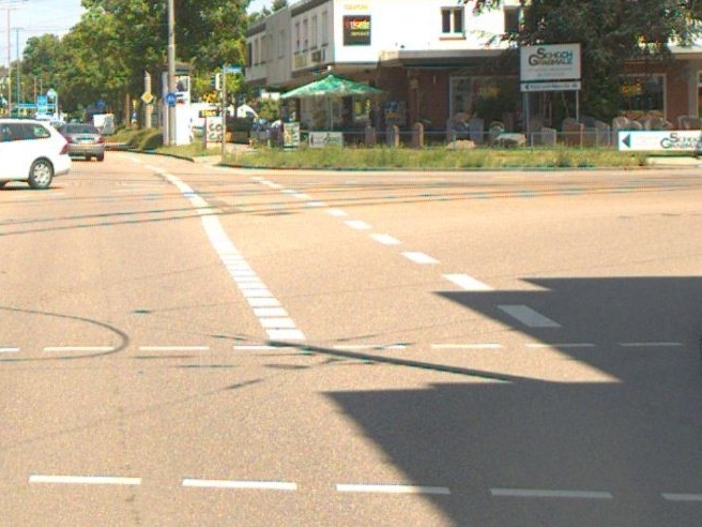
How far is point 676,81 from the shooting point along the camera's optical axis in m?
74.6

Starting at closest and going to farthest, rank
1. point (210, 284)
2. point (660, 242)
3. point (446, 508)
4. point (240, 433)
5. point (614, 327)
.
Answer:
point (446, 508) < point (240, 433) < point (614, 327) < point (210, 284) < point (660, 242)

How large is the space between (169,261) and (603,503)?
11.8 meters

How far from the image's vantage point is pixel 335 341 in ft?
40.1

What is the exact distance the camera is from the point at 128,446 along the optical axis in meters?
8.40

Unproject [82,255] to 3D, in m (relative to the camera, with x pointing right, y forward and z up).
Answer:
(-3.04, 19.55, 0.08)

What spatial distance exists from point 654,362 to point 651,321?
2.19 meters

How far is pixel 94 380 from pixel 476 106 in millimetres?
60767

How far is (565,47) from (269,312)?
51.4m

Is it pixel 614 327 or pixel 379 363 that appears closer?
pixel 379 363

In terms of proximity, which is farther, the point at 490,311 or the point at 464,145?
the point at 464,145

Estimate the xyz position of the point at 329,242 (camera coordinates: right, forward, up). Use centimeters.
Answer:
(-28, 2164, 25)

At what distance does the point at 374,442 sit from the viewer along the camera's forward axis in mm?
8582

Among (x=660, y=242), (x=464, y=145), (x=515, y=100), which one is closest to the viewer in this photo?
(x=660, y=242)

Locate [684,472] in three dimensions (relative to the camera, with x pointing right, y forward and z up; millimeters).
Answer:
(1490, 8186, -893)

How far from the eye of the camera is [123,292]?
50.3 ft

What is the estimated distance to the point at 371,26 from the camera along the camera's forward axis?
7707 cm

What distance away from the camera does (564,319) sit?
44.6 ft

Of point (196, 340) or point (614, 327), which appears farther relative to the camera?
point (614, 327)

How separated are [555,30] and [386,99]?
319 inches

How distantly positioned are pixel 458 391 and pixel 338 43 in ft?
221

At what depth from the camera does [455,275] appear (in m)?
17.1

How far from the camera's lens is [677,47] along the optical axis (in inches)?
2872
